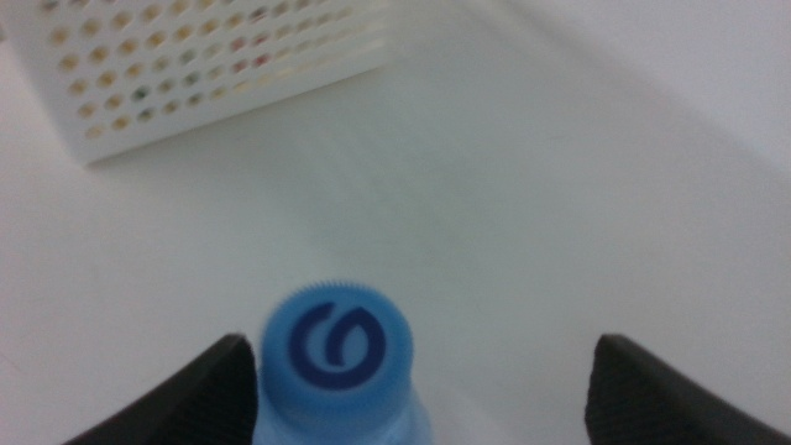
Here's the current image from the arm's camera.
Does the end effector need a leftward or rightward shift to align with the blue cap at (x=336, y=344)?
Left for the blue cap at (x=336, y=344).
